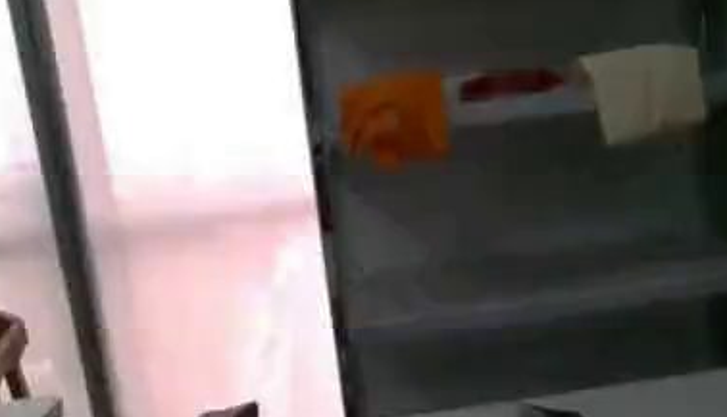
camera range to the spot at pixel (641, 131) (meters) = 1.14
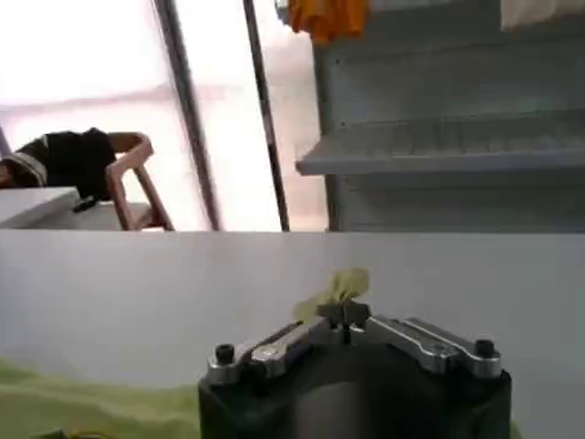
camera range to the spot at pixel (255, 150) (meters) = 1.78
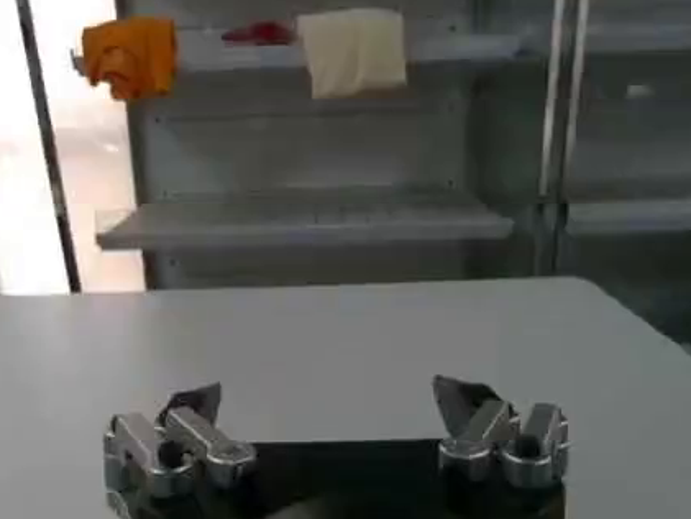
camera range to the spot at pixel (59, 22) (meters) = 1.59
